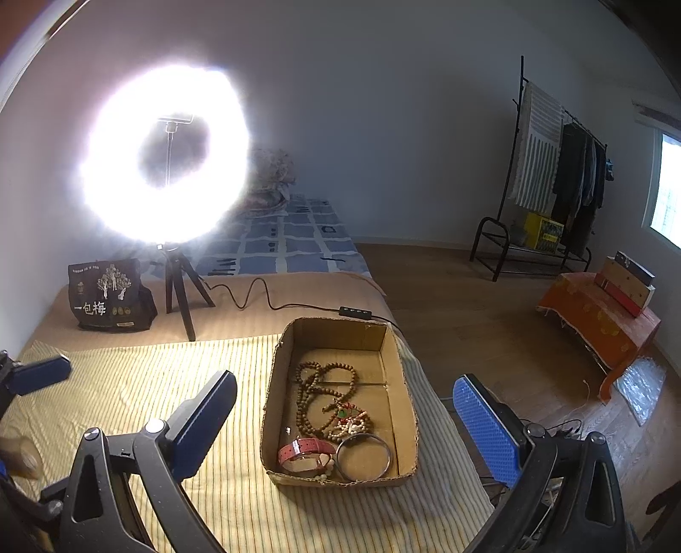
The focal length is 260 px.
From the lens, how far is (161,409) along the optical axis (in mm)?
301

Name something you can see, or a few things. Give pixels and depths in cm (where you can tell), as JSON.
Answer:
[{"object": "green charm", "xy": [342, 413], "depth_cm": 33.9}, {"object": "black snack bag", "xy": [112, 296]}, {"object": "brown bead necklace", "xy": [317, 396]}, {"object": "open cardboard box", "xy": [404, 396], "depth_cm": 32.6}, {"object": "red strap watch", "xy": [307, 448], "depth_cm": 24.3}, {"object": "metal bangle", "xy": [363, 456]}]

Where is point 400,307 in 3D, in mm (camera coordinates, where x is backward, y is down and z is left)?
(-1213, 56, -272)

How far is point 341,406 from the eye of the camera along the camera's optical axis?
13.59 inches

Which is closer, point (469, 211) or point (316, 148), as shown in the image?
point (316, 148)

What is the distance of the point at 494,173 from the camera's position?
1.714 m

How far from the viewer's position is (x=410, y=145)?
5.084ft

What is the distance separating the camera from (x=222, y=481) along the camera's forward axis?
23.9cm

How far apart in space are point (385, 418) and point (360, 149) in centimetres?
164.1

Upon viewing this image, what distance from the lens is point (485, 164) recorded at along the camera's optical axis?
1667 millimetres

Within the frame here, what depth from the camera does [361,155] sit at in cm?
155.2

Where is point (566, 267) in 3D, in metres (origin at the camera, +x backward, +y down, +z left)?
(-2.095, -0.309, -2.462)

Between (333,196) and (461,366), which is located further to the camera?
(333,196)

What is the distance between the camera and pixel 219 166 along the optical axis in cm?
35.3

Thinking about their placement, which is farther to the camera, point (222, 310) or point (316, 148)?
point (316, 148)

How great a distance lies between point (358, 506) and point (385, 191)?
1.796 m

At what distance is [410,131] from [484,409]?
1873mm

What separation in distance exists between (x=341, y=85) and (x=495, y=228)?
153.6cm
